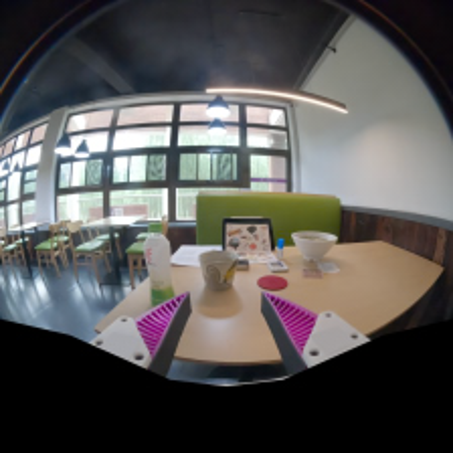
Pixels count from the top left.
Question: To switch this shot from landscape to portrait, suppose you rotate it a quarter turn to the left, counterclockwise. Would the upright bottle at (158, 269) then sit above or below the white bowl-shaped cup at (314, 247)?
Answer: below

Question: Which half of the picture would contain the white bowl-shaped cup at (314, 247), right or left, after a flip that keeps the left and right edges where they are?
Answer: right

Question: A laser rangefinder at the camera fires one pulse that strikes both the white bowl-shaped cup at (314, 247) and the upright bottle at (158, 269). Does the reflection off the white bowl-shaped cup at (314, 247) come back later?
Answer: yes

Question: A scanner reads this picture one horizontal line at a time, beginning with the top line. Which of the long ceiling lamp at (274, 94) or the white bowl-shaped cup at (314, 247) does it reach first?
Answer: the long ceiling lamp

